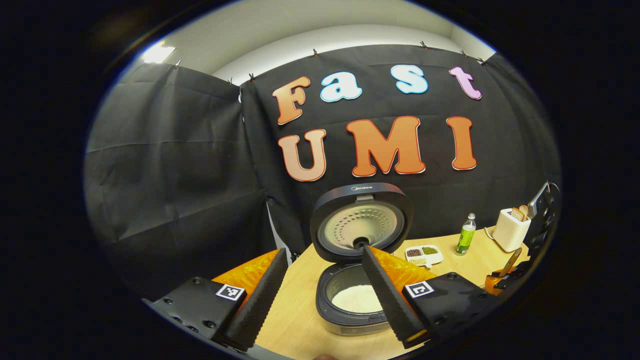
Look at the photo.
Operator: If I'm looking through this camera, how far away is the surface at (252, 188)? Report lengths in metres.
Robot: The surface at (252, 188) sits about 1.020 metres away.
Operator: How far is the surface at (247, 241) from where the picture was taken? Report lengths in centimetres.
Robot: I'd estimate 88.0 centimetres.
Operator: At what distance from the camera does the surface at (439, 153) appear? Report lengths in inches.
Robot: The camera is 23.5 inches from the surface at (439, 153).
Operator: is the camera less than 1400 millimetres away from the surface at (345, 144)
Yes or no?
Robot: yes
